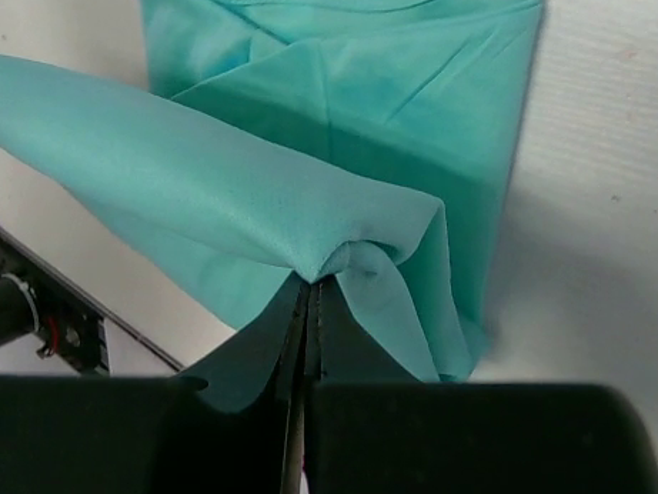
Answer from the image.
If I'm looking through this camera, how far away is the spot at [346, 134]?
A. 4.2 inches
B. 10.5 inches
C. 6.6 inches
Answer:
B
how far between the spot at [246, 113] and the spot at [537, 351]
A. 14.2 inches
B. 7.3 inches
Answer:
B
When you look at this picture and think about how far things are from the camera, which would you say is nearer, the spot at [537, 351] or the spot at [57, 309]?
A. the spot at [537, 351]
B. the spot at [57, 309]
Answer:
A
Tell me the distance from the viewpoint to the spot at [246, 113].
A. 20.6 inches
B. 6.4 inches
C. 37.2 inches
D. 11.5 inches
Answer:
D
camera to the spot at [557, 250] distance pls
A. 17.3 inches
B. 2.4 inches
C. 4.6 inches
D. 8.9 inches
Answer:
D
Straight-line distance, the spot at [174, 36] to the spot at [346, 134]?
A. 28.7 inches
B. 15.9 inches
C. 8.9 inches
D. 4.9 inches
Answer:
D
